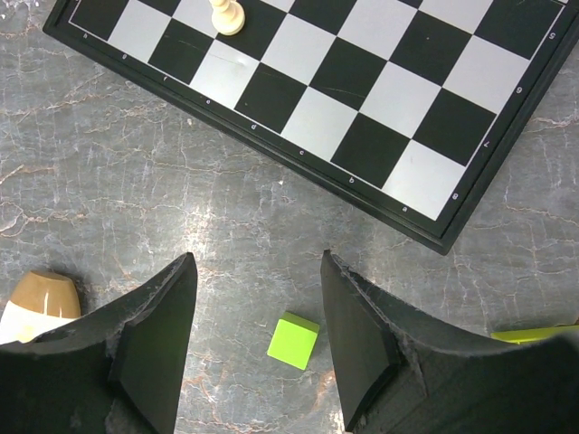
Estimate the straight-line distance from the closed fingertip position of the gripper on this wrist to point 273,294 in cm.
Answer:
12.0

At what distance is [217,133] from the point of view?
0.274m

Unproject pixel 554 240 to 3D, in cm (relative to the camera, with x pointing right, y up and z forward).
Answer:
(16.0, -1.5, 24.7)

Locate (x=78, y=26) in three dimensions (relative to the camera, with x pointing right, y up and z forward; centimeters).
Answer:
(-15.1, 13.6, 26.7)

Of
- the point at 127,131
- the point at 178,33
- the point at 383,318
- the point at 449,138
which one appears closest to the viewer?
the point at 383,318

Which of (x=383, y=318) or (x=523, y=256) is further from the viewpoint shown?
(x=523, y=256)

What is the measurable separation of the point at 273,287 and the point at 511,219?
0.156m

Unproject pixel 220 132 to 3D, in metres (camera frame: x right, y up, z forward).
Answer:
(-0.049, 0.060, 0.274)

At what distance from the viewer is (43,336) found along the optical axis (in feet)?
0.233

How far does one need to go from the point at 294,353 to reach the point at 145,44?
0.226 m

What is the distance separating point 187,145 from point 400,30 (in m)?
0.157

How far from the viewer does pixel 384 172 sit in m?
0.240

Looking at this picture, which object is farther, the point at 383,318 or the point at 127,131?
the point at 127,131

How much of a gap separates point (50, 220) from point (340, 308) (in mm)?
261

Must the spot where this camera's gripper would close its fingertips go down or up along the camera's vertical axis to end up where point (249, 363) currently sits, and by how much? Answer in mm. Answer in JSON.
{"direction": "down", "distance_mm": 82}

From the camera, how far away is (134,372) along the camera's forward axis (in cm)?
7.6

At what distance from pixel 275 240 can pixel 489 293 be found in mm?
138

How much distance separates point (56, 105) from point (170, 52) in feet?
0.352

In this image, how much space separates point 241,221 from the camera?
0.269m

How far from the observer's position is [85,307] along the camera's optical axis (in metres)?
0.279

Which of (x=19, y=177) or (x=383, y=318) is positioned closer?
(x=383, y=318)

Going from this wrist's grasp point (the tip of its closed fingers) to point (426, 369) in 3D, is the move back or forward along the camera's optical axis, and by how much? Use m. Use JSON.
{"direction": "back", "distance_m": 0.091}

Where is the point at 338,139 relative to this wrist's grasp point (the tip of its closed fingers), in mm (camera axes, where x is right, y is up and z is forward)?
(42, 65, 94)

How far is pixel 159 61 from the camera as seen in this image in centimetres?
25.9

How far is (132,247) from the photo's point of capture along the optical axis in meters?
0.277

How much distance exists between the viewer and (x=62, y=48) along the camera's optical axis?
0.291 meters

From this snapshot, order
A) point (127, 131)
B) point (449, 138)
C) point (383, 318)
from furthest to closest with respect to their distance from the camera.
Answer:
point (127, 131) → point (449, 138) → point (383, 318)
